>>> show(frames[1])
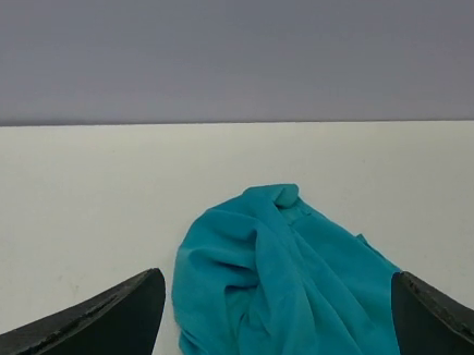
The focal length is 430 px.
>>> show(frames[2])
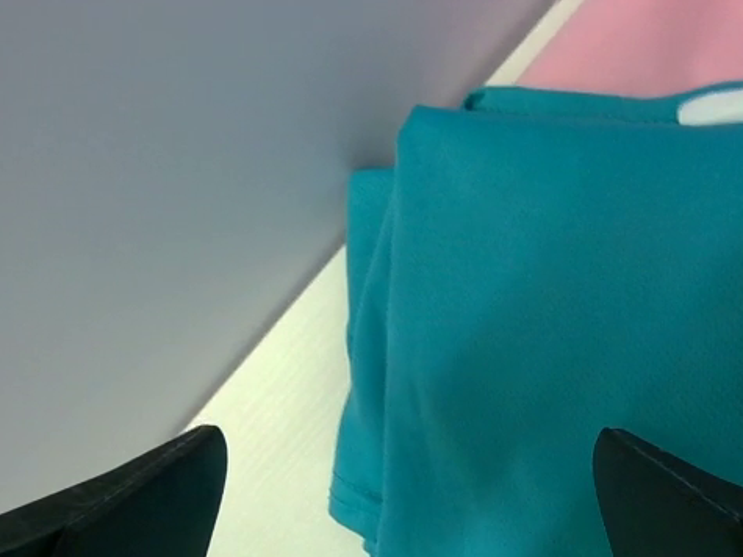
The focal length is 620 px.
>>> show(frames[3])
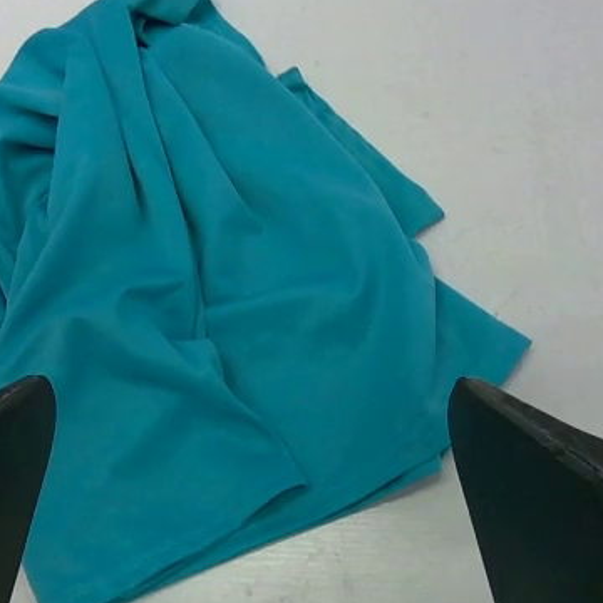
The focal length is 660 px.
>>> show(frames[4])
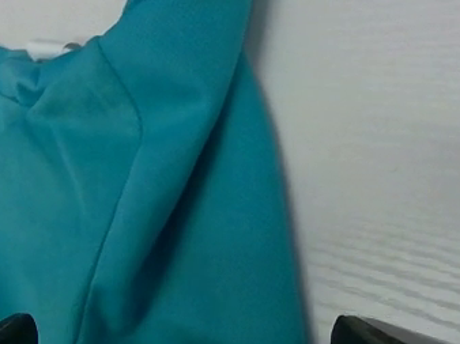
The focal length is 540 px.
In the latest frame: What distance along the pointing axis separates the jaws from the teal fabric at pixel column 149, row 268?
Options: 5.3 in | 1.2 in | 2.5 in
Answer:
1.2 in
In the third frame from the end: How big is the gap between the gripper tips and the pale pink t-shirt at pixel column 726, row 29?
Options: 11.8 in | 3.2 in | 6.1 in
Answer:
6.1 in
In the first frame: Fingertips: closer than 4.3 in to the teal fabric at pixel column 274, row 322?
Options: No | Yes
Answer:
No
